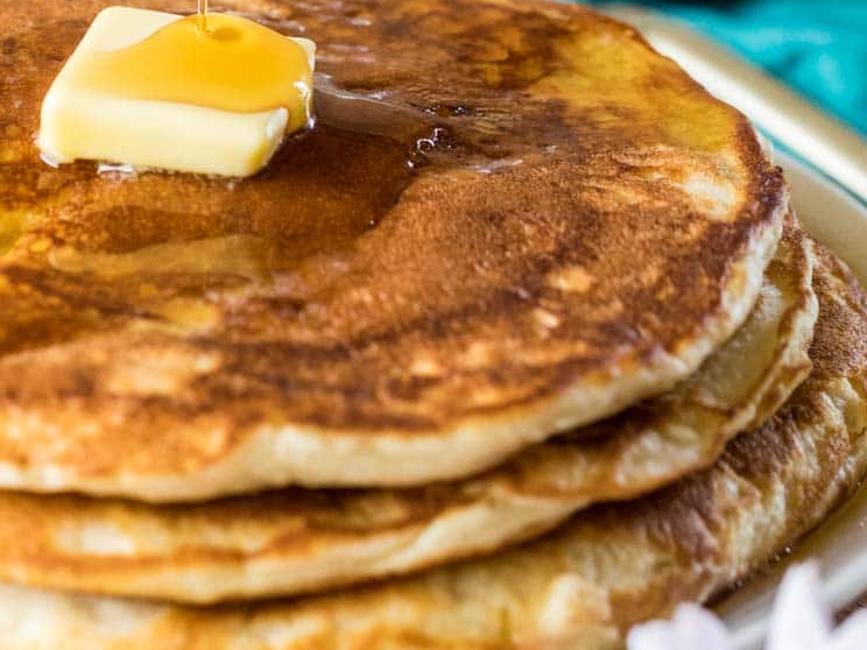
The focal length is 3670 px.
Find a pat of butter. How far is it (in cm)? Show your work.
Pixel: (166, 114)
Edge pixels: (42, 104), (308, 114)
Size in the image = sqrt((308 - 42)**2 + (114 - 104)**2) = 266 px
Real size ~ 3.1 cm
Depth = focal length * real size / size in the image = 3670 * 3.1 / 266 = 42.8 cm
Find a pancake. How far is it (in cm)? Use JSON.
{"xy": [211, 297], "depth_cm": 40.9}
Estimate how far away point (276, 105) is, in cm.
43.4
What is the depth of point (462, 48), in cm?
47.3
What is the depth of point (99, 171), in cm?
43.6
